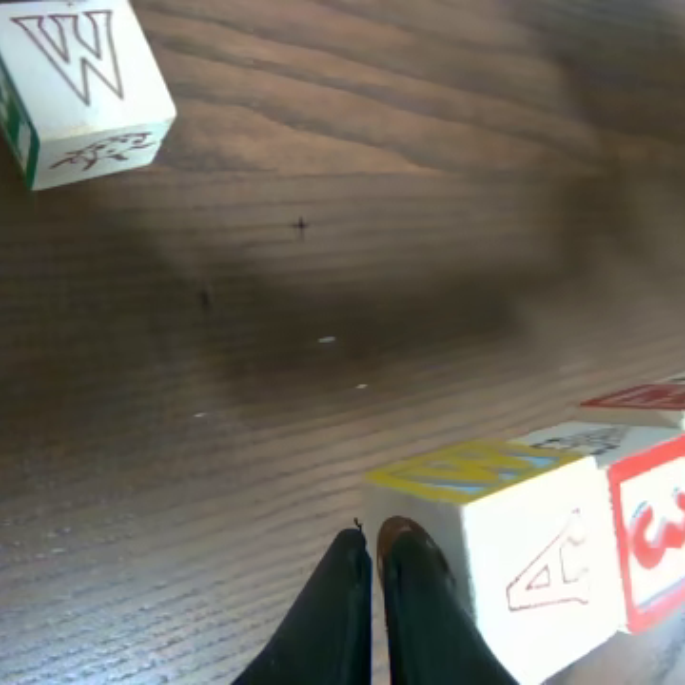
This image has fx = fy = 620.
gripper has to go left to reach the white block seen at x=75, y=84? yes
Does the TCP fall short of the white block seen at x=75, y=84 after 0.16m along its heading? no
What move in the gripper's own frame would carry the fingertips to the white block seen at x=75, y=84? 0.063m to the left, 0.064m up and 0.068m forward
